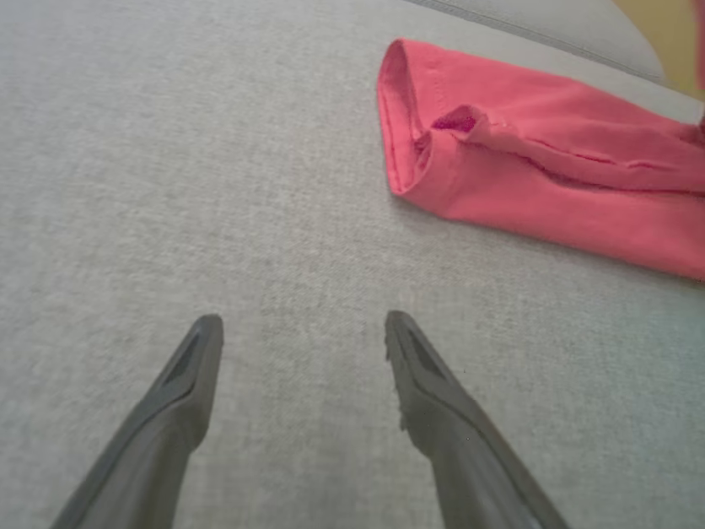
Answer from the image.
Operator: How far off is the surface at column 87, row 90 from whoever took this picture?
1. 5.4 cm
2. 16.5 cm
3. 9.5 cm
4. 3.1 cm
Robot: 2
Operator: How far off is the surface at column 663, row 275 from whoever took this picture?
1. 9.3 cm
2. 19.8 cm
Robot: 2
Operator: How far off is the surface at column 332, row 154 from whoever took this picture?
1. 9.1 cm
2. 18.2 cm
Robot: 2
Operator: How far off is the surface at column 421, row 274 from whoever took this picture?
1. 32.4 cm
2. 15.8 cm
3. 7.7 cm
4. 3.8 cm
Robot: 2
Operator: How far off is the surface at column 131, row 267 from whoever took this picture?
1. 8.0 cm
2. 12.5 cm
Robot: 2
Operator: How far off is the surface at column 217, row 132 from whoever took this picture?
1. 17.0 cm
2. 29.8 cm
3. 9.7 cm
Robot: 1
